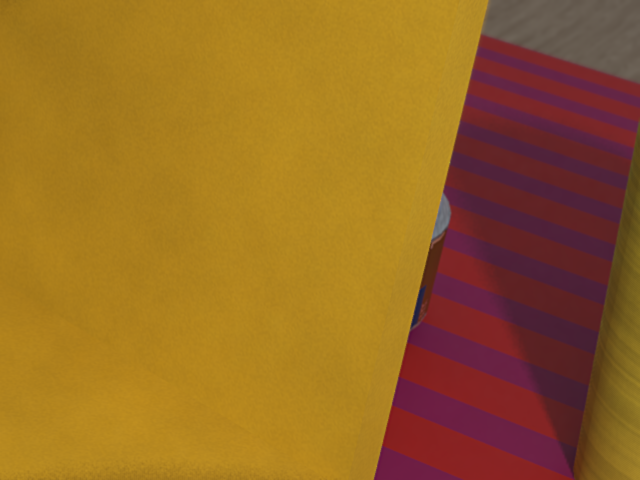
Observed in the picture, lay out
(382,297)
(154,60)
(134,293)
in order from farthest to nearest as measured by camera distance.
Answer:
1. (134,293)
2. (154,60)
3. (382,297)

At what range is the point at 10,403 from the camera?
1.041 feet

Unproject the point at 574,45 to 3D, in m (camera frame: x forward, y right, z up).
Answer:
(3.971, 0.670, 0.512)

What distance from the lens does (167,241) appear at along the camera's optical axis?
0.33 meters

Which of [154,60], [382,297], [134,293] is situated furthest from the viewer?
[134,293]

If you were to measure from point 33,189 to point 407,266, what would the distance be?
102 millimetres

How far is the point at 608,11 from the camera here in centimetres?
436.4

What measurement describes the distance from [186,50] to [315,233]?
0.05 metres

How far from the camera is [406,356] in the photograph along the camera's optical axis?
0.39 m

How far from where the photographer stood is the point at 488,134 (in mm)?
556

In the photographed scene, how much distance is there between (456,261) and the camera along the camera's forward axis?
44.9 cm

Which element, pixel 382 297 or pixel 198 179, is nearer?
pixel 382 297

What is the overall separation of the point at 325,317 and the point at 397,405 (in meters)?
0.07

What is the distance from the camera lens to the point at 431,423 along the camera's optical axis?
0.36 metres

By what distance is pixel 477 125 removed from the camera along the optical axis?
1.846 ft

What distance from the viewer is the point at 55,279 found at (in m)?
0.35

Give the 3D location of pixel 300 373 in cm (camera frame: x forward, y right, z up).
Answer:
(31.1, -0.4, -2.8)

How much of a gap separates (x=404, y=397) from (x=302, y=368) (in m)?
0.07

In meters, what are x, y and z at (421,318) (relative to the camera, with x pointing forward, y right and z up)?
(0.399, 0.027, -0.021)

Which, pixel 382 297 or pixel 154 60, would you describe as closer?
pixel 382 297

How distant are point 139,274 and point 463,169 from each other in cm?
20.8

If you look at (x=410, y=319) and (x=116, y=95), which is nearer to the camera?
(x=410, y=319)

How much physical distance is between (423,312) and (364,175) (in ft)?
0.38
